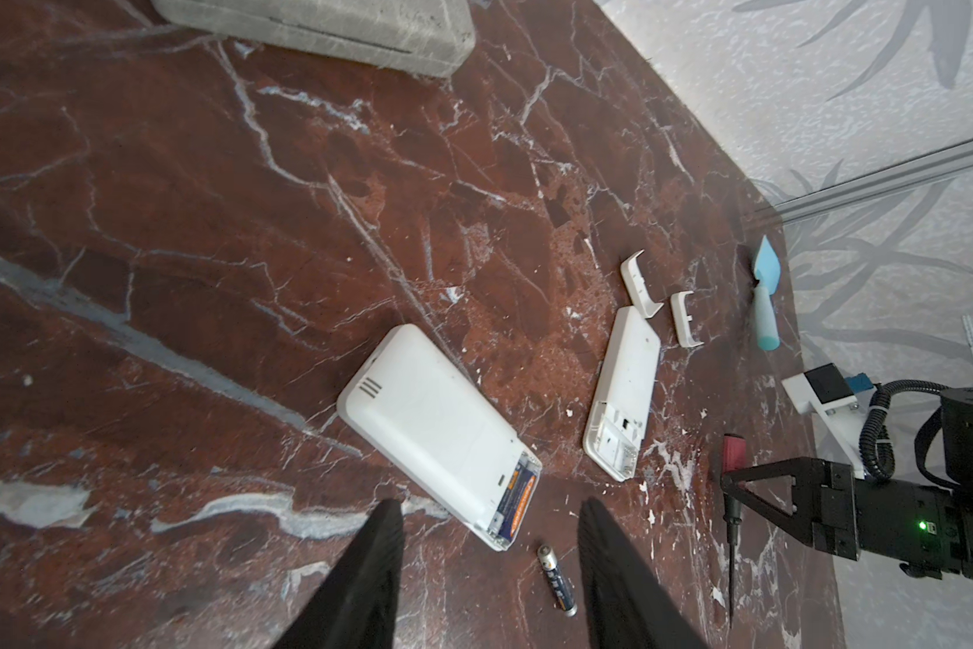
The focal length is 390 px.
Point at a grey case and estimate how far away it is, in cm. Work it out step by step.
Position in the image: (311, 3)
Edges: (159, 13), (470, 13)
Size in pixels = 470 - 159 = 311 px
True size ≈ 15.8 cm
Depth = focal length · true size / size in pixels = 390 · 15.8 / 311 = 19.8 cm
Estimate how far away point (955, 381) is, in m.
0.59
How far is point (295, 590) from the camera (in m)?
0.17
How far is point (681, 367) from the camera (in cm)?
41.1
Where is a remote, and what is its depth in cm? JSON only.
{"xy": [430, 428], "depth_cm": 20.0}
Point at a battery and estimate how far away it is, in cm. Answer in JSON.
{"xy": [517, 494], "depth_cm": 23.2}
